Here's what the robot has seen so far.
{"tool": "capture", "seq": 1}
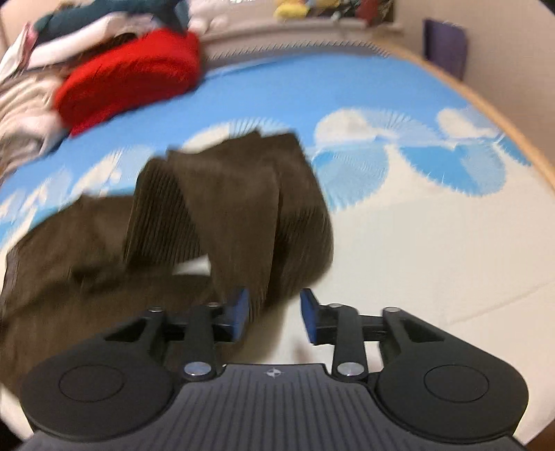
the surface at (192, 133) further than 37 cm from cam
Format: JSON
{"estimate": true}

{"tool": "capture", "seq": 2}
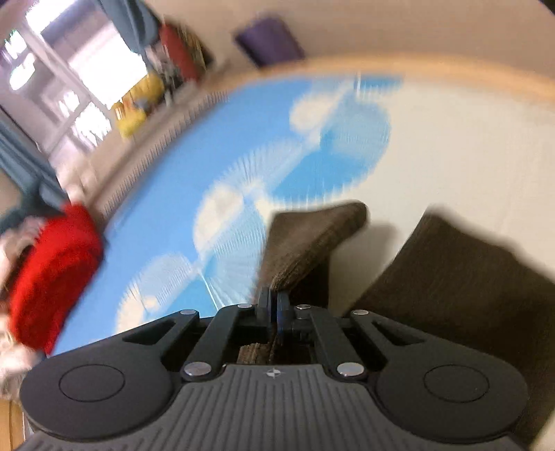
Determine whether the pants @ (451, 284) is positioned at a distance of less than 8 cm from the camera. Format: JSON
{"estimate": false}

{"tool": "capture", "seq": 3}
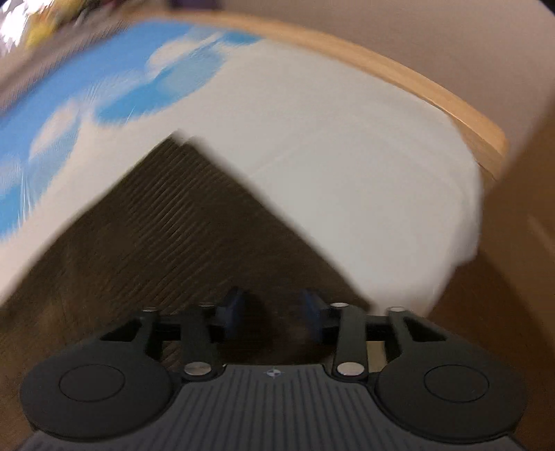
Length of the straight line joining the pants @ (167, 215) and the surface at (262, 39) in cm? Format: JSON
{"estimate_cm": 38.8}

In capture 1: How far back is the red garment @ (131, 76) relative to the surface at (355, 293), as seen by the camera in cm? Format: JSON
{"estimate_cm": 36.4}

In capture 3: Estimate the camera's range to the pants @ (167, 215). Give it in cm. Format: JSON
{"estimate_cm": 19.2}

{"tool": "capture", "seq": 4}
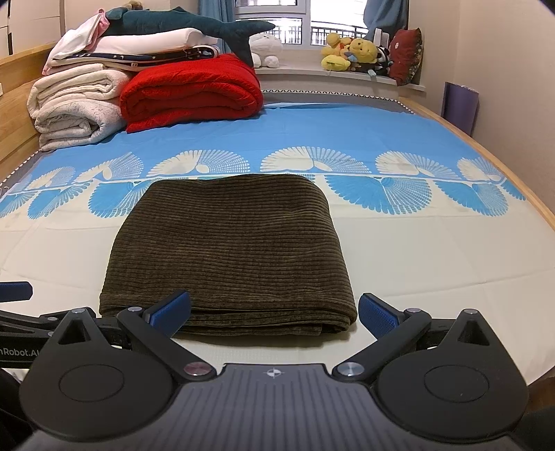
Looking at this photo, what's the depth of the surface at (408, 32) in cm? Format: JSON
{"estimate_cm": 101.1}

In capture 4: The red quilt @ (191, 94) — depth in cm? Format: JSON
{"estimate_cm": 83.9}

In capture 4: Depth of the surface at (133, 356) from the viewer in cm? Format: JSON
{"estimate_cm": 5.7}

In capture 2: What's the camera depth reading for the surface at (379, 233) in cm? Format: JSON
{"estimate_cm": 27.8}

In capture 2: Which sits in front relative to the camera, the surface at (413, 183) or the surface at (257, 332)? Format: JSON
{"estimate": "surface at (257, 332)"}

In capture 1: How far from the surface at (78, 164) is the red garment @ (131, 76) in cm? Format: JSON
{"estimate_cm": 32.9}

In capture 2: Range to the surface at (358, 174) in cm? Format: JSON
{"estimate_cm": 34.7}

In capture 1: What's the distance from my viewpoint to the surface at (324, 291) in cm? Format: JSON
{"estimate_cm": 27.3}

